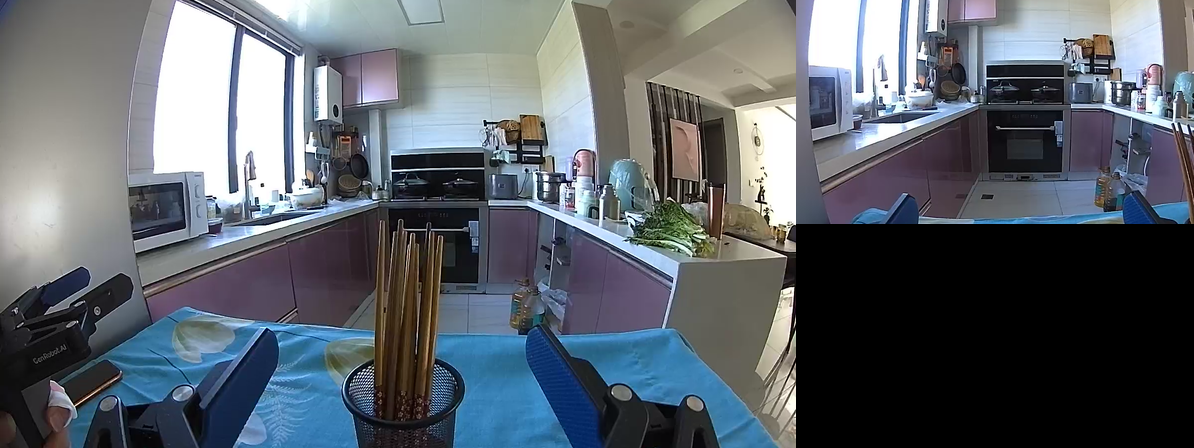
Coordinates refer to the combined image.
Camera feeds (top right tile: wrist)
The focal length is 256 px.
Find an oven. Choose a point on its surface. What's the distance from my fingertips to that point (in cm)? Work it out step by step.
Where the fingertips would meet: pixel (1020, 189), depth ~ 13.1 cm
Oven: pixel (1025, 141), depth ~ 257.0 cm
Forward = object depth - fingertip depth = 257.0 - 13.1 = 243.9 cm
Right of the fingertips ~ 4.7 cm
Down from the fingertips ~ 15.4 cm
Straight-line distance = sqrt(forward**2 + right**2 + down**2) = sqrt(243.9**2 + 4.7**2 + 15.4**2) = 244.4 cm
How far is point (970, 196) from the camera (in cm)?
221.5
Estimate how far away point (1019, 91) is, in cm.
271.9
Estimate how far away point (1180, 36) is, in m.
1.710
